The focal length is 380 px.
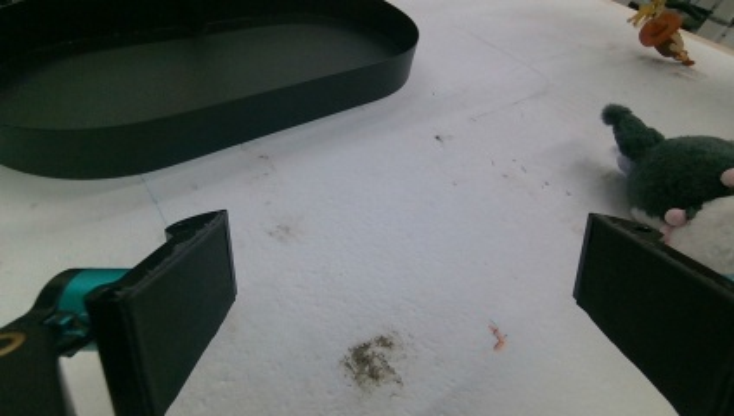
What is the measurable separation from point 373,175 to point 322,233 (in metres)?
0.05

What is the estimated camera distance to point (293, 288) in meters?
0.16

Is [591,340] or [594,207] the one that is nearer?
[591,340]

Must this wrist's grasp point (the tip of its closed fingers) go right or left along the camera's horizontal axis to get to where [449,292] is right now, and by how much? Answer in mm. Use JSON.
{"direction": "right", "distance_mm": 27}

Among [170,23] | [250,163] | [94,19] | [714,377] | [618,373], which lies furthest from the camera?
[170,23]

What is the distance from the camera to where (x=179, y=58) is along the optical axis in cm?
26.8

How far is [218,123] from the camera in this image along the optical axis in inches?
7.77

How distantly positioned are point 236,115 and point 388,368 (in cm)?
14.8

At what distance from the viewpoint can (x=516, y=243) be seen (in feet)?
0.64

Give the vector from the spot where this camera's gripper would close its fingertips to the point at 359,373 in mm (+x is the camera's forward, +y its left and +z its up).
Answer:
(24, 13, -54)

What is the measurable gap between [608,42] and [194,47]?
1.599 ft

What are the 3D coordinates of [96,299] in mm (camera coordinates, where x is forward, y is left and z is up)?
(54, 39, -13)

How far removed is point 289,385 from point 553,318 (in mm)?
117

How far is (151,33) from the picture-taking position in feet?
0.93

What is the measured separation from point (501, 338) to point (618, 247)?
8.8cm

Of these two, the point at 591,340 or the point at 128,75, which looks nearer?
the point at 591,340

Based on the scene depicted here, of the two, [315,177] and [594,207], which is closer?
[315,177]

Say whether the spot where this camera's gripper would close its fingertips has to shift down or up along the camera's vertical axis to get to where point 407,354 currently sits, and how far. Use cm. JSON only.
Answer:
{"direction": "down", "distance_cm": 5.0}

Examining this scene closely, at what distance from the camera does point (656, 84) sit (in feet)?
1.29

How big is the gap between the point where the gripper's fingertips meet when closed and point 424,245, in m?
0.07

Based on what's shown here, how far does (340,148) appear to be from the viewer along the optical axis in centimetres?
22.7

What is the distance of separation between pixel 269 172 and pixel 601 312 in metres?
0.16

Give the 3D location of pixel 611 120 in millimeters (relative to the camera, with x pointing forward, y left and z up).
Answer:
(233, -155, 54)

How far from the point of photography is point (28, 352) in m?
0.05

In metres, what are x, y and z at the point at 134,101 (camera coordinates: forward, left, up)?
(0.226, 0.141, 0.064)

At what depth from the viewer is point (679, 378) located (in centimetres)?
6.7

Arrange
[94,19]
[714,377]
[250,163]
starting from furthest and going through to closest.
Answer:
[94,19] → [250,163] → [714,377]
